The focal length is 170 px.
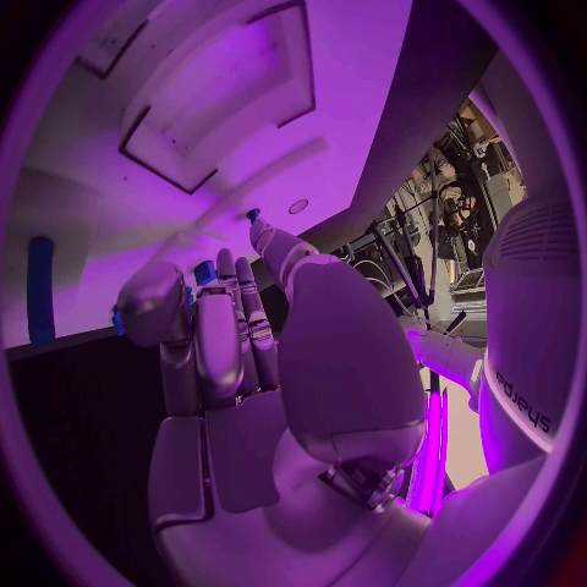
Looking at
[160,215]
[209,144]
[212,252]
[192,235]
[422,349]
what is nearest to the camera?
[209,144]

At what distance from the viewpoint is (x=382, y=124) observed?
99 millimetres

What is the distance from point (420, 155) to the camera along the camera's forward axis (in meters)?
0.17

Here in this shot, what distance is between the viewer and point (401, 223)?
22.54 inches

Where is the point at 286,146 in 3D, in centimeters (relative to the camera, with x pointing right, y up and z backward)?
(-0.2, 7.6, -9.1)

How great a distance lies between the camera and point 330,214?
245 millimetres

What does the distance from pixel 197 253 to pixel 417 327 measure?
564mm

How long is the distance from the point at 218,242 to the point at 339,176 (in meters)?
0.14

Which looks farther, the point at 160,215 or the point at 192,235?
the point at 192,235

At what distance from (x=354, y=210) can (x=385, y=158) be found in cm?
13.9

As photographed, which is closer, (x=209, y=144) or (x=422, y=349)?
(x=209, y=144)

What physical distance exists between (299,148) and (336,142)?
0.03 m

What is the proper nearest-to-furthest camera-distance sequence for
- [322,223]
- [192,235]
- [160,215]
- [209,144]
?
[209,144], [160,215], [192,235], [322,223]

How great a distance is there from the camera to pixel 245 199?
0.11 metres

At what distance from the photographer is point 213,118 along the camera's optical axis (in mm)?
44

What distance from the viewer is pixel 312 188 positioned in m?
0.15

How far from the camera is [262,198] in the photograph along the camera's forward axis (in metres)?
0.12

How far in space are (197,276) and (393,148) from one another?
25.3 cm

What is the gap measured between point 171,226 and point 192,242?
28 millimetres

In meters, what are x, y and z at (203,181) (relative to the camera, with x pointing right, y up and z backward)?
(-0.041, 0.042, -0.066)

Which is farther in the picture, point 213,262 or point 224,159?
point 213,262

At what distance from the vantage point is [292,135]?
8.5 centimetres

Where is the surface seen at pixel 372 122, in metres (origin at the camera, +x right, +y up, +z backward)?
(0.066, 0.108, -0.094)
